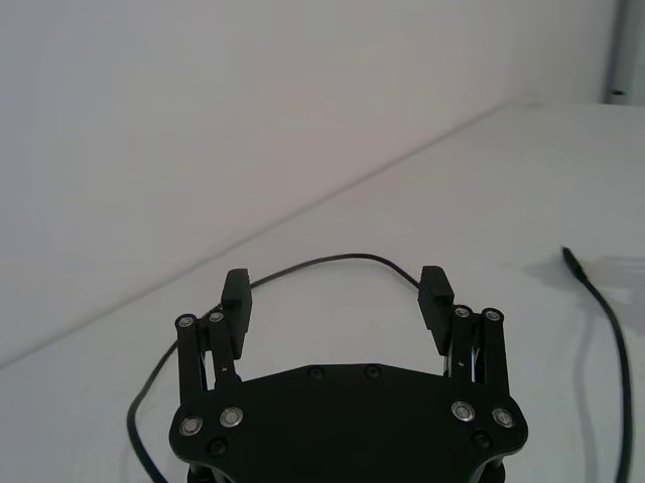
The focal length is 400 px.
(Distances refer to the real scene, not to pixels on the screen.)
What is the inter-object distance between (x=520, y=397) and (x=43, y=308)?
439 millimetres

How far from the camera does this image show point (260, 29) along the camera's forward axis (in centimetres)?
44.2

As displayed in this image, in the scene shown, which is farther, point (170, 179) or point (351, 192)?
point (351, 192)

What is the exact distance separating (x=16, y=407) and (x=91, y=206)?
191 mm

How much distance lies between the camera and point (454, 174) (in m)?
0.533

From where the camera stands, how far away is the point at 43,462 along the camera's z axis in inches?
11.66

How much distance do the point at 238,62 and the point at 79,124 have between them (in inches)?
6.93

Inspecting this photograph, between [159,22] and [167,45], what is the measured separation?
0.068ft

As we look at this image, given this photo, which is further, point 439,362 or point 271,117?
point 271,117

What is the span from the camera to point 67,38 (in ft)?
1.134

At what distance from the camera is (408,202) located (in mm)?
482

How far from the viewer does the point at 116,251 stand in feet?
1.393

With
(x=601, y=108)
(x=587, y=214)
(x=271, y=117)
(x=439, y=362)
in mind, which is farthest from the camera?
(x=601, y=108)

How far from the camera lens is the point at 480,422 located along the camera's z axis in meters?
0.097

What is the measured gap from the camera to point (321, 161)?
544 millimetres

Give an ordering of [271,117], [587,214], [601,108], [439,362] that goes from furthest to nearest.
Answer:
1. [601,108]
2. [271,117]
3. [587,214]
4. [439,362]

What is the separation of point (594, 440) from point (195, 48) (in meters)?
0.462

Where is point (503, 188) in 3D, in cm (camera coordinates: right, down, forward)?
(22.2, -6.7, 48.3)

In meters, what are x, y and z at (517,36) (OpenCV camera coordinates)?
(0.353, -0.373, 0.708)

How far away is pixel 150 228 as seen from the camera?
17.19 inches

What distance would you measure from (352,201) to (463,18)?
364 millimetres

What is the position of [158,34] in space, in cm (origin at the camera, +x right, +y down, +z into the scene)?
(-15.9, -20.4, 38.5)
